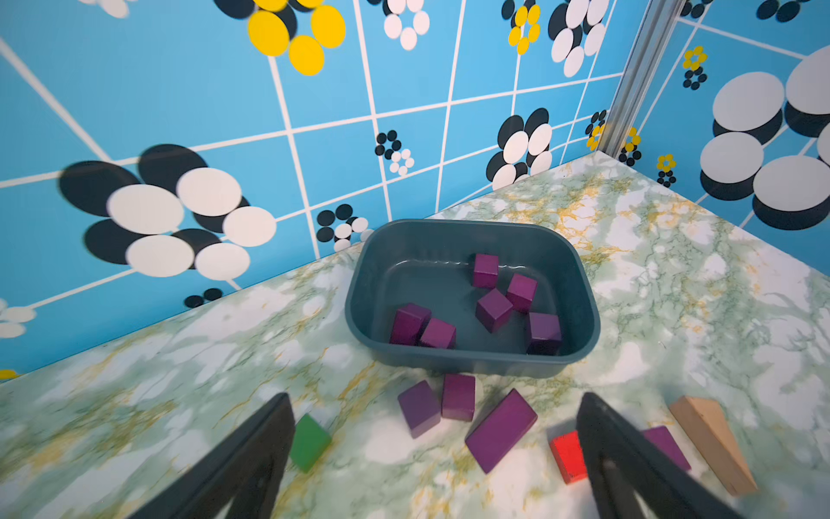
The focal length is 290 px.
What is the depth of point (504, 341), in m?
0.325
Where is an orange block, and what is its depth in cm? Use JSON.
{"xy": [566, 449], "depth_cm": 24.6}
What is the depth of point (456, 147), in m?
0.448
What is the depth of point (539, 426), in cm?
27.1
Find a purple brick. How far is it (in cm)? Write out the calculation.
Location: (511, 418)
Edge pixels: (475, 458), (526, 403)
Apparent size = √((526 - 475)² + (458 - 403)²) = 75 px
True size ≈ 6.4 cm
Distance = focal length · true size / apparent size = 290 · 6.4 / 75 = 24.7 cm
